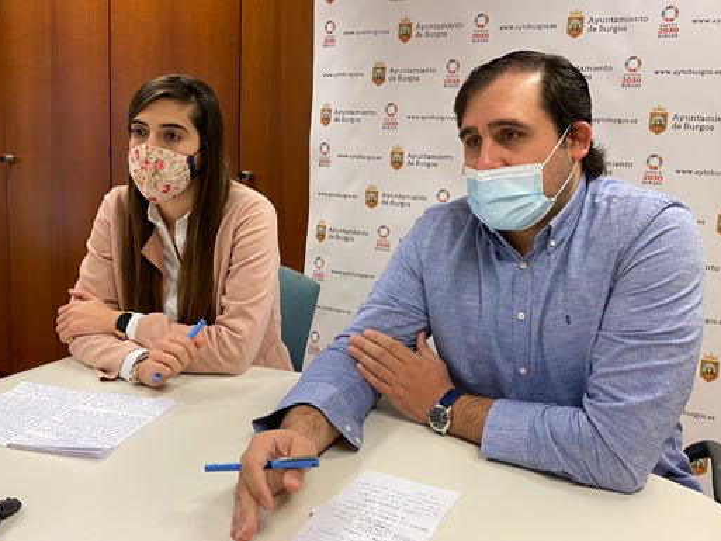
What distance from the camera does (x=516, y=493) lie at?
1053 millimetres

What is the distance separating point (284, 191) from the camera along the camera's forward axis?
132 inches

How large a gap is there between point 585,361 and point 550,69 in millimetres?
653

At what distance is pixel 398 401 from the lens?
52.3 inches

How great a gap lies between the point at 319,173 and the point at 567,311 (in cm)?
202

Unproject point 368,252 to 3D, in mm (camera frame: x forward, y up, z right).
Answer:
(3047, 87, 41)

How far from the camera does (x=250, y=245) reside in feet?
6.15

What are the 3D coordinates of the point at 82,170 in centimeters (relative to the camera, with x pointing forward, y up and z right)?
(397, 61, -171)

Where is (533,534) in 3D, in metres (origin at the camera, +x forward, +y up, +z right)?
(0.93, -0.39, 0.26)

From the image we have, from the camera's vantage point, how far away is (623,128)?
2.47 m

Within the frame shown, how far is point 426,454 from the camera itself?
3.87ft

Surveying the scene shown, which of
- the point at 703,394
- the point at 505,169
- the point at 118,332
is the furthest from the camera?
the point at 703,394

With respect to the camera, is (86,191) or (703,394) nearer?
(703,394)

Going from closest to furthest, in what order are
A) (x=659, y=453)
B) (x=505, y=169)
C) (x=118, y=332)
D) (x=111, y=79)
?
(x=659, y=453) < (x=505, y=169) < (x=118, y=332) < (x=111, y=79)

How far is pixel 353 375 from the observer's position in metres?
1.36

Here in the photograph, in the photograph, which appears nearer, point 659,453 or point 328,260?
point 659,453

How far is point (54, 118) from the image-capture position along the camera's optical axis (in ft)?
13.2

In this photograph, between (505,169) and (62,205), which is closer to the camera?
(505,169)

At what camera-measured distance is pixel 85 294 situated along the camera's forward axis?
6.08 ft

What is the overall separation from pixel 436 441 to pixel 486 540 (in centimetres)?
33

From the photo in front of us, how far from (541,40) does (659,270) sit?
1700 mm

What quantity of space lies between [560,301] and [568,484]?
0.39 m

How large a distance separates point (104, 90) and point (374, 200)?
6.32 ft
